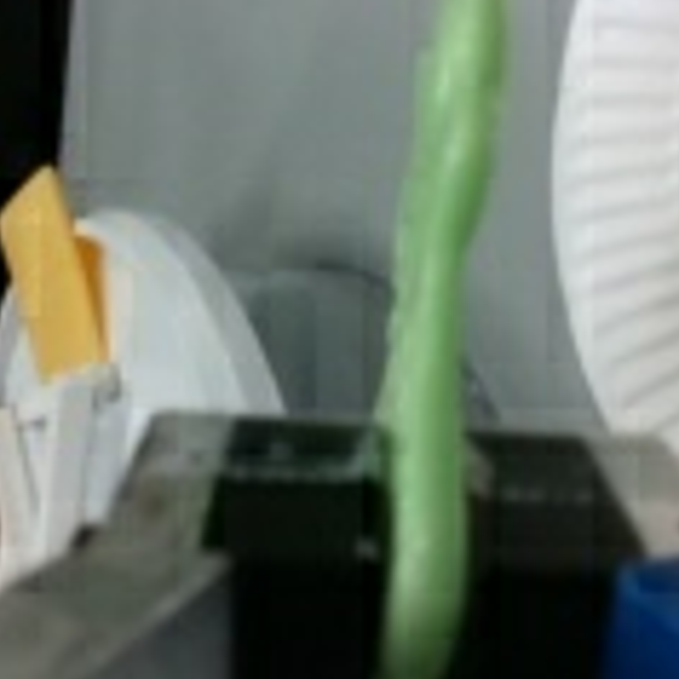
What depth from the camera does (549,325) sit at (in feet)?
0.798

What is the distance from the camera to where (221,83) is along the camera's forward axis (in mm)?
392

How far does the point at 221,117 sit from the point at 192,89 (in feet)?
0.102

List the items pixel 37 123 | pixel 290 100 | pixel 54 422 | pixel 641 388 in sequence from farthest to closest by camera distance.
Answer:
pixel 37 123
pixel 290 100
pixel 54 422
pixel 641 388

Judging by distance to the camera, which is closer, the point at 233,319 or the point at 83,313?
the point at 233,319

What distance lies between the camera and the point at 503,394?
0.256m

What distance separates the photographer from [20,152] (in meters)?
0.626

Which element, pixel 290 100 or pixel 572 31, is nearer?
pixel 572 31

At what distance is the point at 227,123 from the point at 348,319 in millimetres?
127

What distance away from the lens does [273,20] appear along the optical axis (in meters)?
0.362

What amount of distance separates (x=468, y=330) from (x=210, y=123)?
187 mm

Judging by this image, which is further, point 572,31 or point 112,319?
point 112,319

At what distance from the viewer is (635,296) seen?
0.198m

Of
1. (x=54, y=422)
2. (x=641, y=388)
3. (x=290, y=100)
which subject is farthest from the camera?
(x=290, y=100)

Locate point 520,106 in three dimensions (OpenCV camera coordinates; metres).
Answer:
(0.053, -0.067, 0.255)

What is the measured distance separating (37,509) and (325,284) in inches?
5.03

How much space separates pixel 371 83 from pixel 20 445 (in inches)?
7.13

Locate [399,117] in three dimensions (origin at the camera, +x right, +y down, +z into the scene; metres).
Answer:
(0.021, -0.075, 0.299)

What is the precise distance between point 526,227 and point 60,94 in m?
0.425

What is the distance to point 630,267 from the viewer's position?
0.656ft

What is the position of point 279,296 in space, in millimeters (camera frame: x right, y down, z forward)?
(-22, -16, 322)

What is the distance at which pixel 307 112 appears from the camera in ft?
1.120

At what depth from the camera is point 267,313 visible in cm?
32.2
